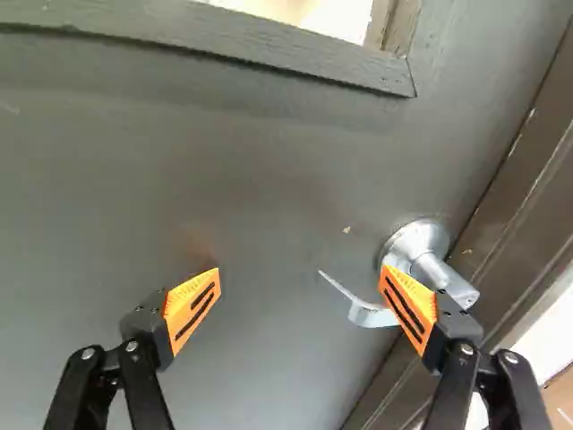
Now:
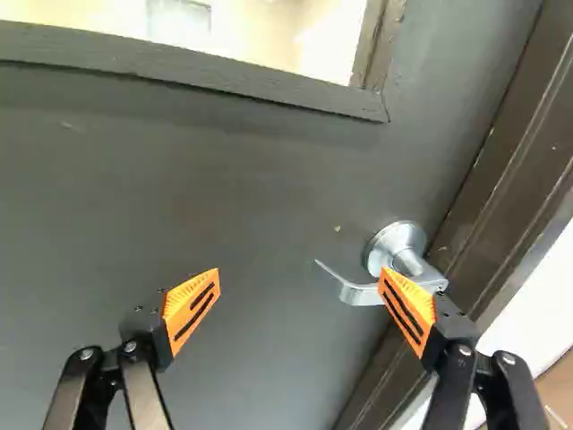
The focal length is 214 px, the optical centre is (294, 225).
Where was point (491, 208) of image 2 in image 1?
[529, 205]
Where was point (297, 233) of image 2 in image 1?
[298, 236]
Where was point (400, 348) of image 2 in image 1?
[412, 358]
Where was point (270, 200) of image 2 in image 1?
[265, 196]
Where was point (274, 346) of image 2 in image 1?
[272, 360]
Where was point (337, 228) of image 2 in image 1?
[347, 230]
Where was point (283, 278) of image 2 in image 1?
[282, 287]
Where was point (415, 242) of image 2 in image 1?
[437, 245]
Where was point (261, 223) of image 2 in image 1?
[255, 225]
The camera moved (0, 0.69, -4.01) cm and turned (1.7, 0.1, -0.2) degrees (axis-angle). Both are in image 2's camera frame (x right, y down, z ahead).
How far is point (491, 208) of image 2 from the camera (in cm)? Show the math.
Match in image 1: (529, 205)
Lens distortion: too large to triangulate
Depth by eye ~ 23.4 cm
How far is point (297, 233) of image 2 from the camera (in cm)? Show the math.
Match in image 1: (298, 236)
Lens distortion: small
Without the rotation = (298, 236) rotated by (-1.7, -0.1, 0.2) degrees = (298, 242)
Parallax in y = 242 - 233 = 9 px, too small to triangulate
Depth by eye ~ 23.3 cm
